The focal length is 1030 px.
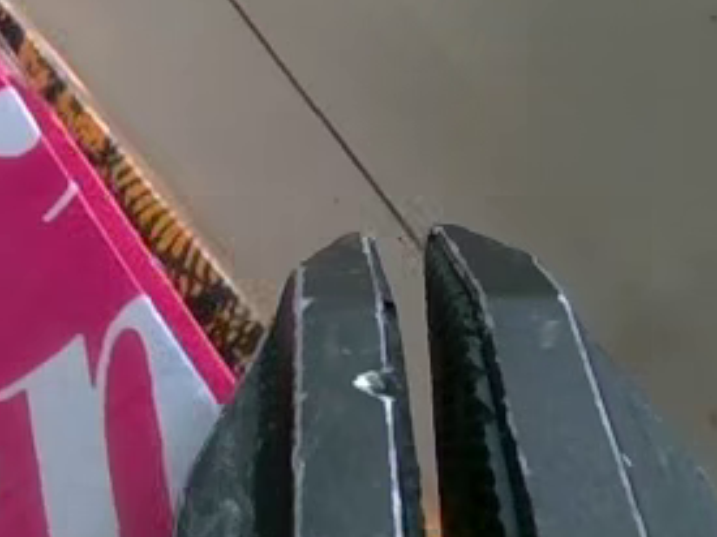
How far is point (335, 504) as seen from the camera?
0.064 meters

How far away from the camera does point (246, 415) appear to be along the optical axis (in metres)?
0.072

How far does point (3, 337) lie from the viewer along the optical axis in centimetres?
10.2

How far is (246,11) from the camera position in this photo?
0.507 ft

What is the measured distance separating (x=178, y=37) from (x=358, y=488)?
104mm

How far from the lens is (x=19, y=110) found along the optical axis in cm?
11.1

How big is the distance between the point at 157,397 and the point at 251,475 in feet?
0.105

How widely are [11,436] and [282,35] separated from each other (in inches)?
3.03

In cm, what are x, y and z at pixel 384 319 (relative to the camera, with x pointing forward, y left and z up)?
(7.8, -0.2, -0.4)

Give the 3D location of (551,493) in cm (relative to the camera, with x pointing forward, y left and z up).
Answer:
(6.5, -1.2, -1.4)

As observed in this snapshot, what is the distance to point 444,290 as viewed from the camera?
0.283 feet

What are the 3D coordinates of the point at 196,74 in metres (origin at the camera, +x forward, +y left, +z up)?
(0.150, 0.024, 0.029)

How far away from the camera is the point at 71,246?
10.4 centimetres

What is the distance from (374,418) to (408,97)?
84 mm

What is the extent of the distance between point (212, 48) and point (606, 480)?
4.10 inches

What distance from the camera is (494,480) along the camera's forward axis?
68 mm

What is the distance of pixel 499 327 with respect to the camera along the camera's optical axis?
0.076 meters
